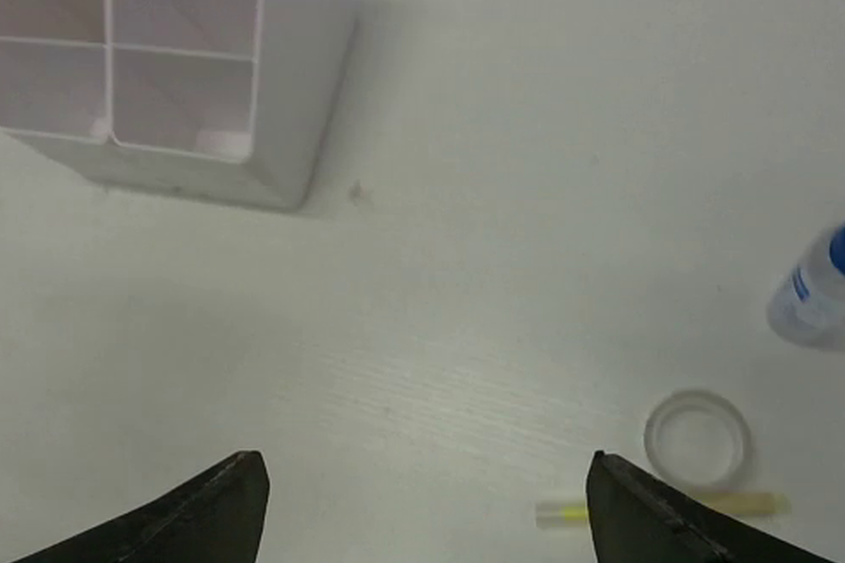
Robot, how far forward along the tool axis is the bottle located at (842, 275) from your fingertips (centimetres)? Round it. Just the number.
11
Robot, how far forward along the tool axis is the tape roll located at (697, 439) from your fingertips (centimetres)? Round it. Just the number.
12
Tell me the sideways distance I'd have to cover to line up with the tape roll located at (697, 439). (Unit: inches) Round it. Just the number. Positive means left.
-5
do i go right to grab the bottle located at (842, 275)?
Yep
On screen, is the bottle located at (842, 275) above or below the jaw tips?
Above
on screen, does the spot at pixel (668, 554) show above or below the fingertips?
Below
